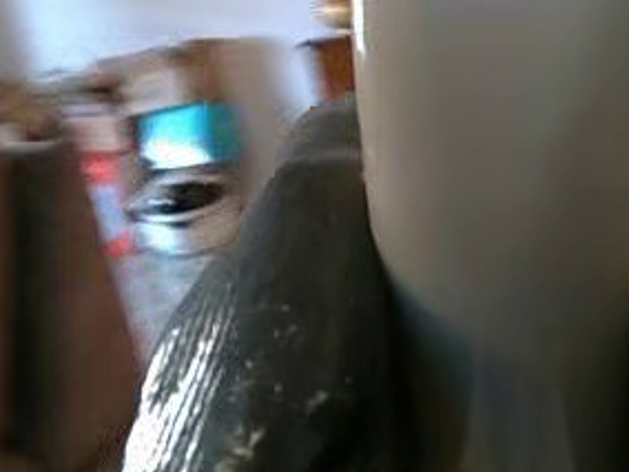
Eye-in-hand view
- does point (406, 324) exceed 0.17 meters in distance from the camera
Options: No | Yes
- No
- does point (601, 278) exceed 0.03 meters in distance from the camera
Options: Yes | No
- Yes
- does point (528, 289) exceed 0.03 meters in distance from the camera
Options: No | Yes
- Yes
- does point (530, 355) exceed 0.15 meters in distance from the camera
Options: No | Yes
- No
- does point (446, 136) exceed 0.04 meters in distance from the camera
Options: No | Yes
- Yes
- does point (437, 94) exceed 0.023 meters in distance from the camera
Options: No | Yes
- Yes
